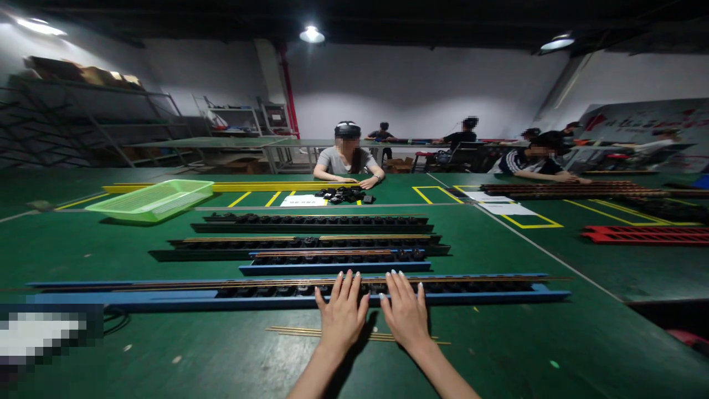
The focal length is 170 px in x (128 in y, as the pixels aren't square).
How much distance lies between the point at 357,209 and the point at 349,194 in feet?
0.52

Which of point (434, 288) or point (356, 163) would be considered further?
point (356, 163)

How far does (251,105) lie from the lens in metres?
5.24

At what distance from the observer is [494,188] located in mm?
1129

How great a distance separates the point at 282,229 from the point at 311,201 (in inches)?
12.46

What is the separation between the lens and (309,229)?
0.63 metres

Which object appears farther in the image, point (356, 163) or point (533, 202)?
point (356, 163)

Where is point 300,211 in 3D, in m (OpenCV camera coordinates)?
(-0.269, 0.079, 0.806)

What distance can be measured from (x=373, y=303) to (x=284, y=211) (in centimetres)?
58.9

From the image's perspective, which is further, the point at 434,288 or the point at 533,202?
the point at 533,202

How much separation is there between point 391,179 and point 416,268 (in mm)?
920

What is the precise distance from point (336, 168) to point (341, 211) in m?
0.76

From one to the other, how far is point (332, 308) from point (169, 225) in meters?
0.79

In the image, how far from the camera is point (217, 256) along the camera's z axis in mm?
515

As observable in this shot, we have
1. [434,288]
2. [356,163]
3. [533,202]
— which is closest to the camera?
[434,288]

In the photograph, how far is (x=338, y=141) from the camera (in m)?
1.34

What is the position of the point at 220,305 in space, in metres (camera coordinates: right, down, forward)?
(-0.299, 0.308, 0.373)

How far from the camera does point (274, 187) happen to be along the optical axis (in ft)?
3.50

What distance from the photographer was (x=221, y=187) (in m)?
1.00

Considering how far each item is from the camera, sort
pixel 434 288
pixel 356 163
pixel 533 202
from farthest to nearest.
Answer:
pixel 356 163
pixel 533 202
pixel 434 288

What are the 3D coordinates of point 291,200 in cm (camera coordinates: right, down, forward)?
(-36.2, 1.2, 93.2)

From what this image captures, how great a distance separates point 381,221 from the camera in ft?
2.15

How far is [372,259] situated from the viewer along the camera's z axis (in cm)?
48.6
